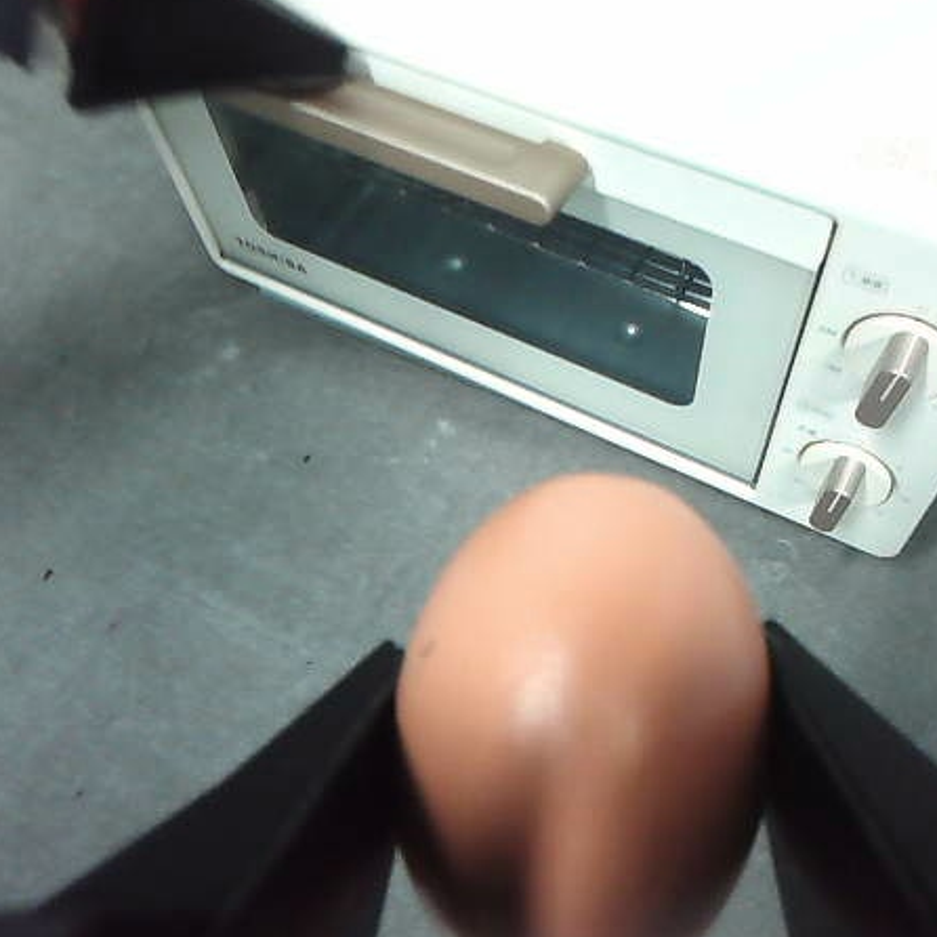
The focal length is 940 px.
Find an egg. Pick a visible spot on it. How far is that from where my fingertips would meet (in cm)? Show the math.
Where the fingertips would meet: at (583, 663), depth: about 12.3 cm
Egg: at (585, 685), depth: about 9.1 cm
Ahead = object depth - fingertip depth = 9.1 - 12.3 = -3.2 cm
Right of the fingertips: about 0.0 cm
Down from the fingertips: about -0.6 cm
Total distance = sqrt(ahead^2 + right^2 + down^2) = sqrt((-3.2)^2 + 0.0^2 + (-0.6)^2) = 3.3 cm
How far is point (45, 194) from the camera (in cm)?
55.4
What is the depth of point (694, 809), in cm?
9.2
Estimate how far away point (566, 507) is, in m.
0.103
